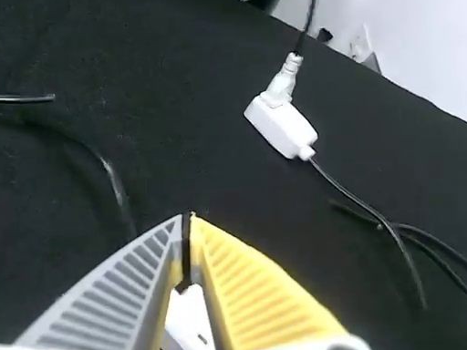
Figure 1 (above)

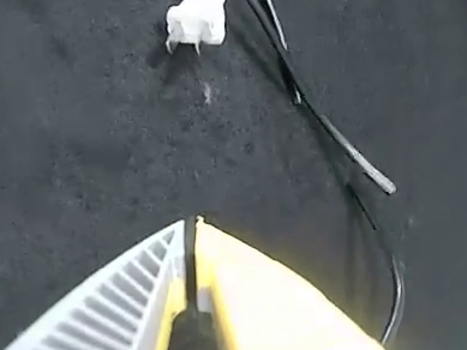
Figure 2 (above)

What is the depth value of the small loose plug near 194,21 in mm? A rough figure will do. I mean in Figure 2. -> 220 millimeters
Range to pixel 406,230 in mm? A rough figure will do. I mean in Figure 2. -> 298 millimeters
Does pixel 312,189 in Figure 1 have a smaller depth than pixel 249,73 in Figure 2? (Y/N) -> N
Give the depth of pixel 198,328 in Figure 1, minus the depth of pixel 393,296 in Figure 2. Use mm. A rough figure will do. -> -92 millimeters
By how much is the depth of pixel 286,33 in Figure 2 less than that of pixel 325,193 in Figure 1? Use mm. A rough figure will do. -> 48 millimeters
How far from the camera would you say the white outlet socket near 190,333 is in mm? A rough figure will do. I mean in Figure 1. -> 186 millimeters
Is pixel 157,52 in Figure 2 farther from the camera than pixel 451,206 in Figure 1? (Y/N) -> N
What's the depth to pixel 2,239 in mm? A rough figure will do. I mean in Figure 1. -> 188 millimeters
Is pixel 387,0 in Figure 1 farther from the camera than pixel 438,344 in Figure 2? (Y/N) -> Y
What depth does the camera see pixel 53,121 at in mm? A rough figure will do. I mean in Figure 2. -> 193 millimeters
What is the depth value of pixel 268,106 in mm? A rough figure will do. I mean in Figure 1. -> 312 millimeters
